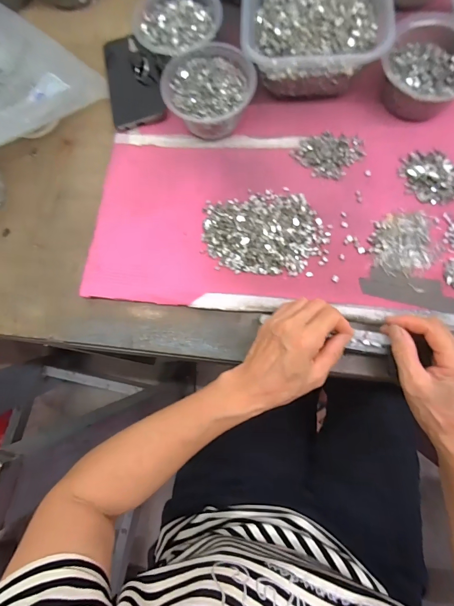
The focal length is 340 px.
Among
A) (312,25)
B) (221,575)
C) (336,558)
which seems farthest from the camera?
(312,25)

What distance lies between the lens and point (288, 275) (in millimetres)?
406

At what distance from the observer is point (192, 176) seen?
1.469 ft

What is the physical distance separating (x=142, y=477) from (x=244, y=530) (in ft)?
0.456

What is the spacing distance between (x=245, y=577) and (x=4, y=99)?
621 millimetres

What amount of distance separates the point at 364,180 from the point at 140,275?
305 mm

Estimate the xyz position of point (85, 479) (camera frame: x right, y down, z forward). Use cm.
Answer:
(-13.2, 16.5, 31.6)

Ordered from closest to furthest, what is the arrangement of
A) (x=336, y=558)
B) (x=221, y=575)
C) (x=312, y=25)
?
(x=221, y=575) → (x=336, y=558) → (x=312, y=25)

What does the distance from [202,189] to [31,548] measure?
16.03 inches

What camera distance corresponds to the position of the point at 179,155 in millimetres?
461

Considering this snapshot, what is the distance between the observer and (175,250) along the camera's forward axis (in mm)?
427

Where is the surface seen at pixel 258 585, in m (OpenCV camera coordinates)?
(0.024, 0.214, 0.257)

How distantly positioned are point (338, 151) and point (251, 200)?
0.414ft

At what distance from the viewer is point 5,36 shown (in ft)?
1.641

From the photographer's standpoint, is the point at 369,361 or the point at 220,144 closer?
the point at 369,361

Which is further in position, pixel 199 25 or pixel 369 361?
pixel 199 25

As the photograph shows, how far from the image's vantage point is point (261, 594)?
0.252 metres

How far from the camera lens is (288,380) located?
31.4 cm

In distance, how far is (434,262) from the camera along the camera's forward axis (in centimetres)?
39.2

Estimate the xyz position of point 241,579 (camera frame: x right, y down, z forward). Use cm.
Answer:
(1.1, 20.9, 25.5)

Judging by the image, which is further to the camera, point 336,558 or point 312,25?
point 312,25

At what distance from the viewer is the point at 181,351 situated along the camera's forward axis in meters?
0.403

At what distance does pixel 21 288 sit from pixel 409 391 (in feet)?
1.552
